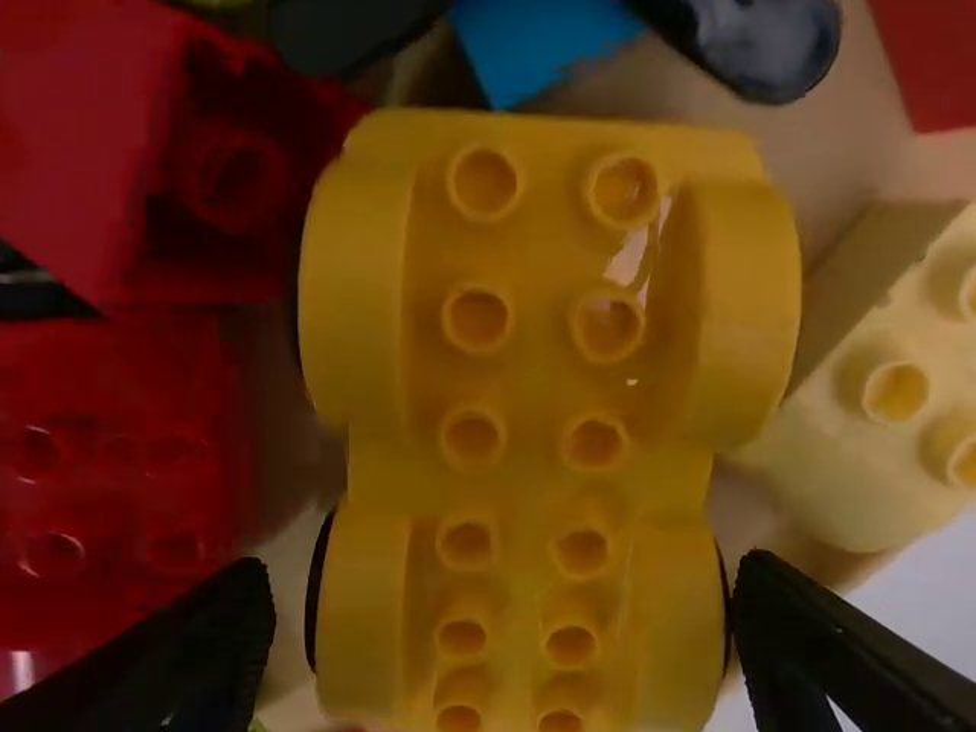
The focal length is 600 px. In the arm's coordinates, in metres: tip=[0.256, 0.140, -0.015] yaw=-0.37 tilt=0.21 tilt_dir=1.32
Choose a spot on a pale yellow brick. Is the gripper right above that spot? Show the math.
Pale yellow brick: at (892, 374)
Where the gripper would land: (504, 587)
Error right in the picture ≈ 0.051 m
Error up in the picture ≈ 0.037 m
Picture right, in the arm's axes = (cos(yaw), sin(yaw)) = (cos(-0.37), sin(-0.37)) = (0.932, -0.362)
Picture up, in the arm's axes = (-sin(yaw), cos(yaw)) = (0.362, 0.932)
Move = error right · picture right + error up · picture up = 0.051 · (0.932, -0.362) + 0.037 · (0.362, 0.932) = (0.061, 0.016) m
Target = tip + move = (0.256, 0.140) + (0.061, 0.016) = (0.317, 0.156) m
Distance to move = √(0.061² + 0.016²) = 0.063 m
Lined up (within 0.02 m)? 0.063 ≥ 0.02, so no
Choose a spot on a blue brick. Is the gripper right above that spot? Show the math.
Blue brick: at (542, 38)
Where the gripper would land: (504, 587)
Error right in the picture ≈ 0.005 m
Error up in the picture ≈ 0.077 m
Picture right, in the arm's axes = (cos(yaw), sin(yaw)) = (cos(-0.37), sin(-0.37)) = (0.932, -0.362)
Picture up, in the arm's axes = (-sin(yaw), cos(yaw)) = (0.362, 0.932)
Move = error right · picture right + error up · picture up = 0.005 · (0.932, -0.362) + 0.077 · (0.362, 0.932) = (0.033, 0.070) m
Target = tip + move = (0.256, 0.140) + (0.033, 0.070) = (0.289, 0.210) m
Distance to move = √(0.033² + 0.070²) = 0.077 m
Lined up (within 0.02 m)? 0.077 ≥ 0.02, so no
